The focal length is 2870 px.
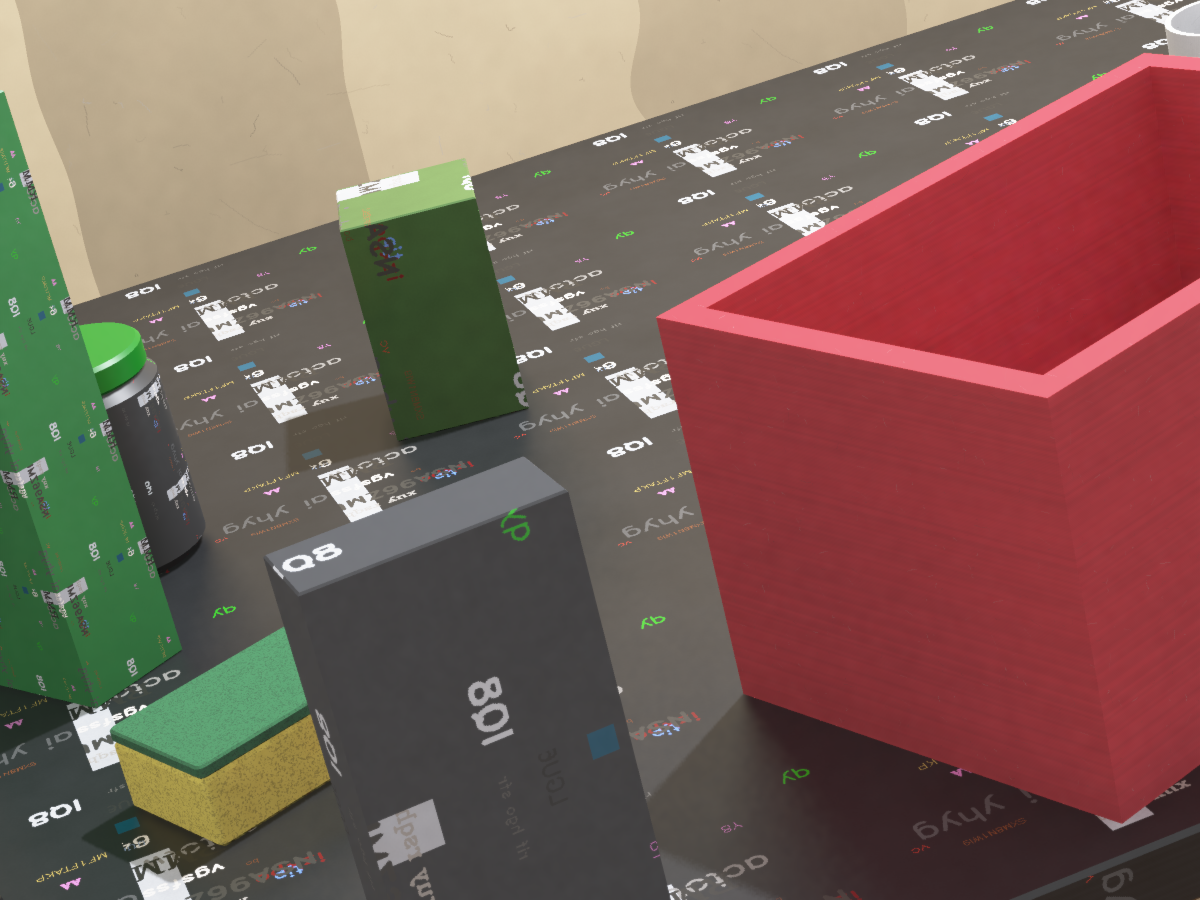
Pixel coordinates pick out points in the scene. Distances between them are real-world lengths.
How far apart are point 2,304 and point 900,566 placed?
422mm

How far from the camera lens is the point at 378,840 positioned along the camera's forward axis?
0.93 meters

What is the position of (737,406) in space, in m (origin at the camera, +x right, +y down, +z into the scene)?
(0.053, -0.017, 1.097)

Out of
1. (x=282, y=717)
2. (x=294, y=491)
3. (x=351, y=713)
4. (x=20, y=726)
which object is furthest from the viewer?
(x=294, y=491)

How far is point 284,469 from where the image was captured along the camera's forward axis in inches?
59.44

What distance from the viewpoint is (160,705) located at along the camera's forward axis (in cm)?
120.1

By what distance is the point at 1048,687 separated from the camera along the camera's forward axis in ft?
3.37

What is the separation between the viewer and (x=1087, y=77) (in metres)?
1.80

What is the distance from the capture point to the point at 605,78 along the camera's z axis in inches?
75.18

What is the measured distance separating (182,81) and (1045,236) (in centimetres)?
75.6

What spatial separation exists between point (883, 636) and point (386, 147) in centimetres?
86.6

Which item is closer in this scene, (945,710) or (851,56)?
(945,710)

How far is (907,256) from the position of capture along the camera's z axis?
3.864 feet

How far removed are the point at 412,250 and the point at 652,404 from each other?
147 mm

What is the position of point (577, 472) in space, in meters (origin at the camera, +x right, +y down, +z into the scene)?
(-0.011, 0.011, 1.421)

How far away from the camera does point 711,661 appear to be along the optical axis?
1211mm

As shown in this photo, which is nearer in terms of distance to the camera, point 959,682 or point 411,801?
point 411,801
